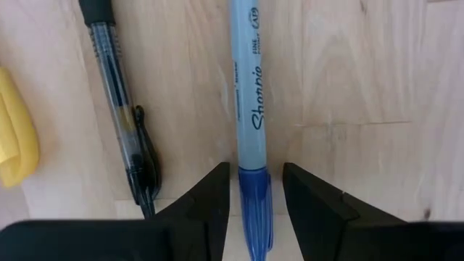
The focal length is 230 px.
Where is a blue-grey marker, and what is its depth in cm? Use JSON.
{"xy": [250, 95], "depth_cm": 8.3}
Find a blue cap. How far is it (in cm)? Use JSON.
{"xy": [255, 211], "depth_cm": 9.6}
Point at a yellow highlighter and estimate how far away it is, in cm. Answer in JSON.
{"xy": [18, 138], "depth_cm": 10.3}
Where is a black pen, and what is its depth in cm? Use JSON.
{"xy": [119, 95], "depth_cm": 9.0}
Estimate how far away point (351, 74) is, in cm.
8.7
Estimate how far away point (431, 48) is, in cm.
8.3
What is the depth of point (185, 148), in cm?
9.8
